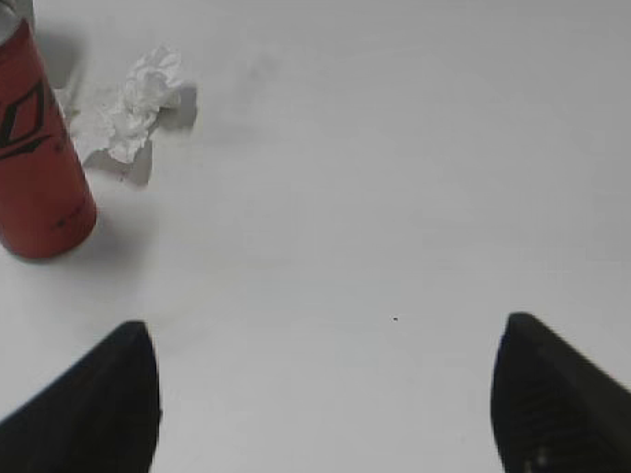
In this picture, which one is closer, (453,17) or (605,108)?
(605,108)

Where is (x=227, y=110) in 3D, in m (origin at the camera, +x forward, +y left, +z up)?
(0.463, 0.061, 0.087)

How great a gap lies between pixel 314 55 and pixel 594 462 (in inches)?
17.81

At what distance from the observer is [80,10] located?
20.80 inches

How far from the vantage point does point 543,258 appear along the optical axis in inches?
15.38

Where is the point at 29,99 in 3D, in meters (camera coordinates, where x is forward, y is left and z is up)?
(0.306, 0.127, 0.061)

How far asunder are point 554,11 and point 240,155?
29.6 cm

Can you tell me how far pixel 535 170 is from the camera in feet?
1.425

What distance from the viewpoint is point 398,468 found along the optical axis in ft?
1.027

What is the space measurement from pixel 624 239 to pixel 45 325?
1.088 ft

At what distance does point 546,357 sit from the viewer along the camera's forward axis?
0.100 metres

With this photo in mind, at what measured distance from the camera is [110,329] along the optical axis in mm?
357

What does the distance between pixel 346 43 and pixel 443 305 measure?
239mm

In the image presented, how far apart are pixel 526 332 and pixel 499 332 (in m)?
0.261

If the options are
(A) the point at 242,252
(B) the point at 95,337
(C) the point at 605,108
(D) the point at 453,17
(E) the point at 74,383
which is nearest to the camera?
(E) the point at 74,383

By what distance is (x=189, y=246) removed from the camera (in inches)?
15.40

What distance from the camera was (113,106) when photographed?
1.453ft

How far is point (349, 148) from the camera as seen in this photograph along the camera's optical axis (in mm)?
443

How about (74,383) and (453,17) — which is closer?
(74,383)

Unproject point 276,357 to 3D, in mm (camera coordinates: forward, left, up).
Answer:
(348, 20, -62)

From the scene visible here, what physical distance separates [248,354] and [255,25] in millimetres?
284

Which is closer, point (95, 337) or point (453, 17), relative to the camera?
point (95, 337)

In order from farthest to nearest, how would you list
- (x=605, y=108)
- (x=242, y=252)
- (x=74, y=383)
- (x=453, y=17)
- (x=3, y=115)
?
1. (x=453, y=17)
2. (x=605, y=108)
3. (x=242, y=252)
4. (x=3, y=115)
5. (x=74, y=383)
